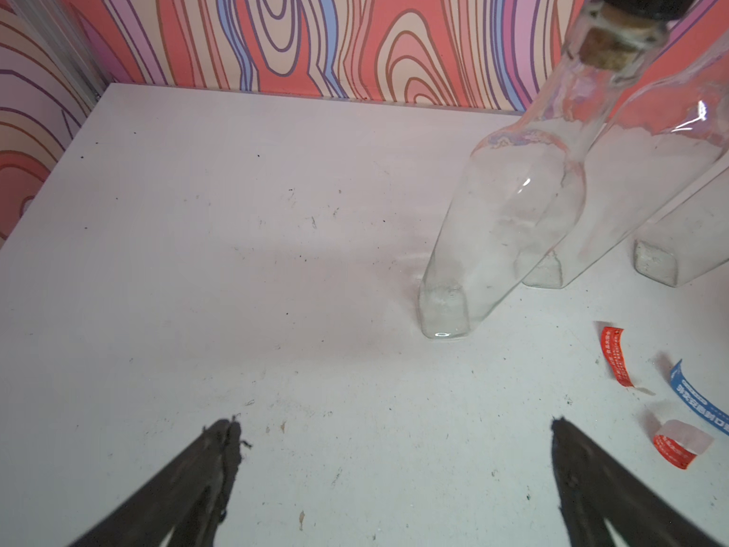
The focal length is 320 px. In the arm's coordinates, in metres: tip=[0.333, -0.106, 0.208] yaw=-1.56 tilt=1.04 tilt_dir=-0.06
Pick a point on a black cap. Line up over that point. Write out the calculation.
Black cap: at (658, 0)
Going straight down, the gripper lands at: (360, 461)
Gap right in the image ≈ 0.076 m
Gap up in the image ≈ 0.107 m
Image right, in the arm's axes = (cos(yaw), sin(yaw)) = (cos(-1.56), sin(-1.56)) = (0.011, -1.000)
Image up, in the arm's axes = (-sin(yaw), cos(yaw)) = (1.000, 0.011)
Move = gap right × image right + gap up × image up = 0.076 × (0.011, -1.000) + 0.107 × (1.000, 0.011) = (0.108, -0.075) m
Target = tip + move = (0.333, -0.106) + (0.108, -0.075) = (0.441, -0.181) m
Length of the move = √(0.108² + (-0.075)²) = 0.131 m
Lined up before the move (within 0.02 m)? 0.131 ≥ 0.02, so no
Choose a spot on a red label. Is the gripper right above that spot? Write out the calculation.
Red label: at (611, 333)
Going straight down, the gripper lands at: (360, 461)
Gap right in the image ≈ 0.255 m
Gap up in the image ≈ 0.106 m
Image right, in the arm's axes = (cos(yaw), sin(yaw)) = (cos(-1.56), sin(-1.56)) = (0.011, -1.000)
Image up, in the arm's axes = (-sin(yaw), cos(yaw)) = (1.000, 0.011)
Move = gap right × image right + gap up × image up = 0.255 × (0.011, -1.000) + 0.106 × (1.000, 0.011) = (0.109, -0.254) m
Target = tip + move = (0.333, -0.106) + (0.109, -0.254) = (0.442, -0.360) m
Length of the move = √(0.109² + (-0.254)²) = 0.276 m
Lined up (within 0.02 m)? 0.276 ≥ 0.02, so no
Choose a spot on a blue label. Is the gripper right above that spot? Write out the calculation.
Blue label: at (724, 423)
Going straight down, the gripper lands at: (360, 461)
Gap right in the image ≈ 0.337 m
Gap up in the image ≈ 0.026 m
Image right, in the arm's axes = (cos(yaw), sin(yaw)) = (cos(-1.56), sin(-1.56)) = (0.011, -1.000)
Image up, in the arm's axes = (-sin(yaw), cos(yaw)) = (1.000, 0.011)
Move = gap right × image right + gap up × image up = 0.337 × (0.011, -1.000) + 0.026 × (1.000, 0.011) = (0.030, -0.337) m
Target = tip + move = (0.333, -0.106) + (0.030, -0.337) = (0.363, -0.443) m
Length of the move = √(0.030² + (-0.337)²) = 0.338 m
Lined up (within 0.02 m)? 0.338 ≥ 0.02, so no
